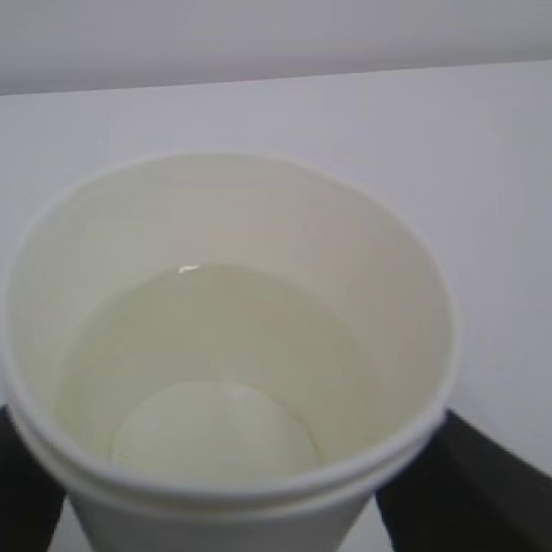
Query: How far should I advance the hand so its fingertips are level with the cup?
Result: approx. 1.4 cm
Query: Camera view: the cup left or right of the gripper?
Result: right
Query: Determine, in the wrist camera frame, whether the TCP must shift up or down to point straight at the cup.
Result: up
